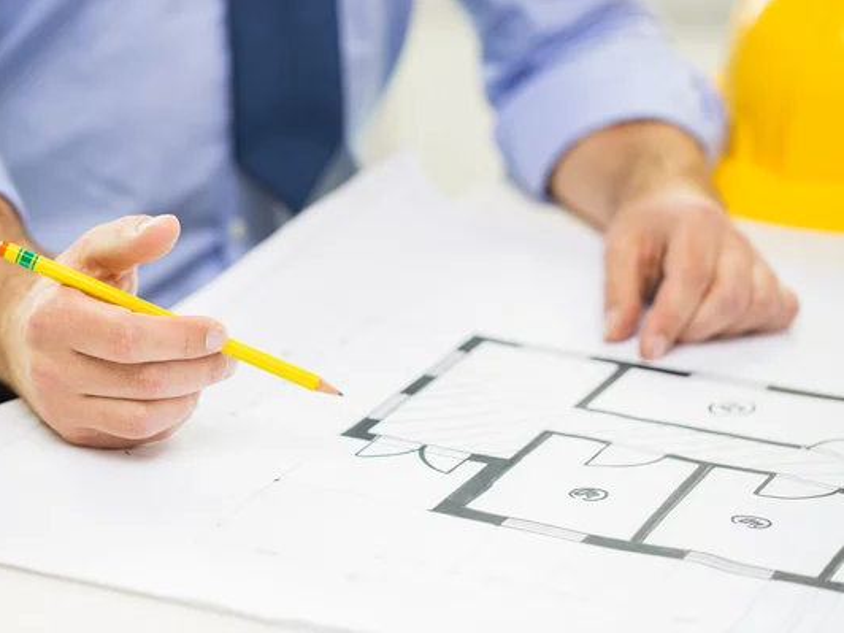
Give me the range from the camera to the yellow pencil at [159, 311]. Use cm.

roughly 99.7 centimeters

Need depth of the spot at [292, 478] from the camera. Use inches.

roughly 39.0 inches

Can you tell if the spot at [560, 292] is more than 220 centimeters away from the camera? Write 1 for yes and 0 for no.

0

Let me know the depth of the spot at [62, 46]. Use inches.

roughly 51.9 inches

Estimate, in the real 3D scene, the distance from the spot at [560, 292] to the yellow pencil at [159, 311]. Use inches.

roughly 12.0 inches

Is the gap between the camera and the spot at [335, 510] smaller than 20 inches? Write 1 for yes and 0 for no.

0

